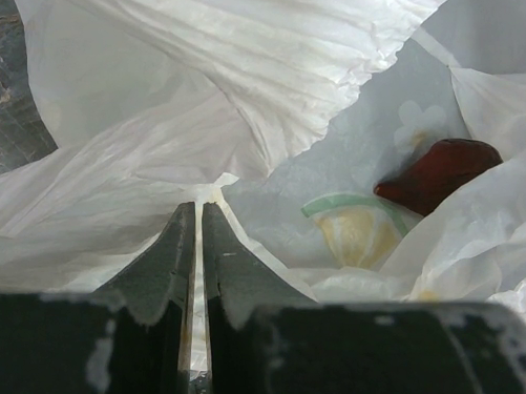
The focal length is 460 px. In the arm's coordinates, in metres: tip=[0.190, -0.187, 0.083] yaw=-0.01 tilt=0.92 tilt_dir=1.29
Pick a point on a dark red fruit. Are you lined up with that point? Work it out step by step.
Dark red fruit: at (458, 159)
Going straight down, the gripper lands at: (148, 196)
Error right in the picture ≈ 0.165 m
Error up in the picture ≈ 0.018 m
Picture right, in the arm's axes = (cos(yaw), sin(yaw)) = (cos(-0.01), sin(-0.01)) = (1.000, -0.010)
Picture up, in the arm's axes = (-sin(yaw), cos(yaw)) = (0.010, 1.000)
Move = error right · picture right + error up · picture up = 0.165 · (1.000, -0.010) + 0.018 · (0.010, 1.000) = (0.165, 0.016) m
Goal = tip + move = (0.190, -0.187) + (0.165, 0.016) = (0.355, -0.171) m
Distance to move = √(0.165² + 0.016²) = 0.166 m
Lined up (within 0.02 m)? 0.166 ≥ 0.02, so no
